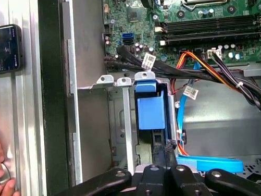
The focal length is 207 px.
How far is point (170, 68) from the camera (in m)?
0.247
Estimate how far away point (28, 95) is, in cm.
35.3
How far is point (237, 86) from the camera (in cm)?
24.6
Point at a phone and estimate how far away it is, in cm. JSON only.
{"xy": [2, 50], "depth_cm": 34.6}
